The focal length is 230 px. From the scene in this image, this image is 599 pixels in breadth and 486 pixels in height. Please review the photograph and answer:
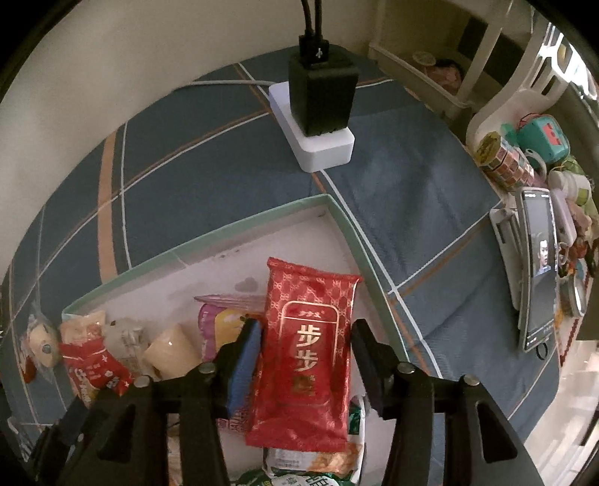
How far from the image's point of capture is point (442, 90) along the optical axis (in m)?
0.23

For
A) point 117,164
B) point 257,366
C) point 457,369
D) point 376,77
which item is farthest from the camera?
point 376,77

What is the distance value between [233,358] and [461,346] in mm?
183

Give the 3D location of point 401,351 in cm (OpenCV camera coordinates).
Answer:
(6.9, 6.2, 14.1)

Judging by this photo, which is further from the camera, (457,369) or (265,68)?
(265,68)

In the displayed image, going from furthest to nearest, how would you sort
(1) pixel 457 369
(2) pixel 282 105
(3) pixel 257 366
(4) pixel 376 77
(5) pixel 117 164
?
(4) pixel 376 77
(5) pixel 117 164
(2) pixel 282 105
(1) pixel 457 369
(3) pixel 257 366

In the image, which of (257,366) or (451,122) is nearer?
(257,366)

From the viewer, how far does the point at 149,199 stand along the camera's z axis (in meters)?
0.19

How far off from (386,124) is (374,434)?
0.997 ft

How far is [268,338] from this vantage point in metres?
0.11

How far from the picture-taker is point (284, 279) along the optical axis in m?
0.13

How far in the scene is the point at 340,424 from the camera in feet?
0.31

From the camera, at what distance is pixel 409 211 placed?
7.28 inches

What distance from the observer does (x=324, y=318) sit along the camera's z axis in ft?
0.39

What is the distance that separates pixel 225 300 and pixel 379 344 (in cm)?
9.9

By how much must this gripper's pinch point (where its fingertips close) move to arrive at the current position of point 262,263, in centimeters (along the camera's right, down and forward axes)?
(-3.2, -3.6, 4.4)

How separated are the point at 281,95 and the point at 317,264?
0.17 metres

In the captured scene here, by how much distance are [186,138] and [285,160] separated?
126 mm

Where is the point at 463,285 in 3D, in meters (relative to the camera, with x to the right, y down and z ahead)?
(0.143, 0.021, 0.168)

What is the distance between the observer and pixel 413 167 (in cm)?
19.7

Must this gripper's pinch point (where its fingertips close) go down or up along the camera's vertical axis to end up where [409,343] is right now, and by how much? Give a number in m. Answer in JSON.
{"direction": "down", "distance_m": 0.027}

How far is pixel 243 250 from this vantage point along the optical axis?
0.17 meters

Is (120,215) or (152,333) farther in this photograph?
(120,215)

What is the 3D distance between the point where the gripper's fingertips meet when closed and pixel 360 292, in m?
0.06

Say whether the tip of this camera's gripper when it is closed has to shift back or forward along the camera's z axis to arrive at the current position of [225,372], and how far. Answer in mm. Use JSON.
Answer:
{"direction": "back", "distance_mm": 54}

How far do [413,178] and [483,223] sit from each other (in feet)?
0.30

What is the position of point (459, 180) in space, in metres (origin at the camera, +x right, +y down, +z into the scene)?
(0.168, -0.089, 0.195)
